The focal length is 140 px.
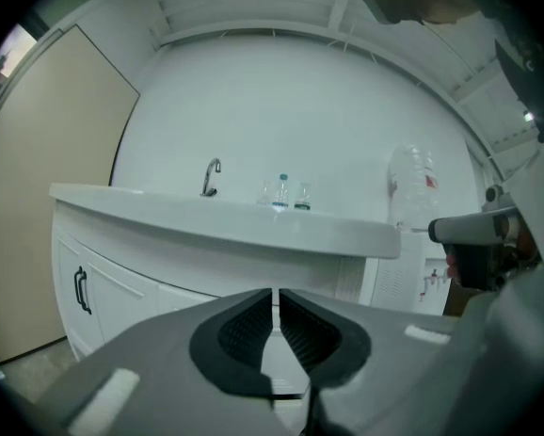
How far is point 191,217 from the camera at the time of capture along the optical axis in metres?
0.16

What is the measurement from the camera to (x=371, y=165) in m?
0.69

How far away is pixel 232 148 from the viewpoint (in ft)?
2.26

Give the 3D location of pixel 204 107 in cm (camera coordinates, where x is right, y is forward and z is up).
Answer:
(-42.6, 71.5, 69.3)

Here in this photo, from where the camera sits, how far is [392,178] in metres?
0.66

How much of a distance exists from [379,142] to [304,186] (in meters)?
0.64

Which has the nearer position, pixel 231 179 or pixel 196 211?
pixel 196 211

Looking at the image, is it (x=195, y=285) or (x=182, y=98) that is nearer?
(x=195, y=285)

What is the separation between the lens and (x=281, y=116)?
2.319 feet

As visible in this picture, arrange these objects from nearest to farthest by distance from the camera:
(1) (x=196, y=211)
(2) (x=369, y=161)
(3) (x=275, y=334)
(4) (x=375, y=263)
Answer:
(1) (x=196, y=211)
(3) (x=275, y=334)
(4) (x=375, y=263)
(2) (x=369, y=161)

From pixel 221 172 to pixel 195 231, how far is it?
0.60 m

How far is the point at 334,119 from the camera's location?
708 millimetres

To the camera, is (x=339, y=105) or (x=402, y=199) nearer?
(x=402, y=199)

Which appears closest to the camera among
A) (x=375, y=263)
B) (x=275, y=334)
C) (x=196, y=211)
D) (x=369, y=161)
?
(x=196, y=211)

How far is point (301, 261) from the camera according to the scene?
0.677ft

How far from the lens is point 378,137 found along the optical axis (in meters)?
0.70

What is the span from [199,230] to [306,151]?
69.7 cm

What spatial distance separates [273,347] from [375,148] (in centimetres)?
102.9

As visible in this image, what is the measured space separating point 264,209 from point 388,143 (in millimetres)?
1046

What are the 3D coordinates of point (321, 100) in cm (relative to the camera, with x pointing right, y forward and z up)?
(31.0, 72.0, 74.9)

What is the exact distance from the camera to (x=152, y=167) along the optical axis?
26.73 inches

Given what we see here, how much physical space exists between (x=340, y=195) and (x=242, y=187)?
1.607 feet

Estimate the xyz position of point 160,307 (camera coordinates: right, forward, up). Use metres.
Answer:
(-0.192, 0.184, -0.153)
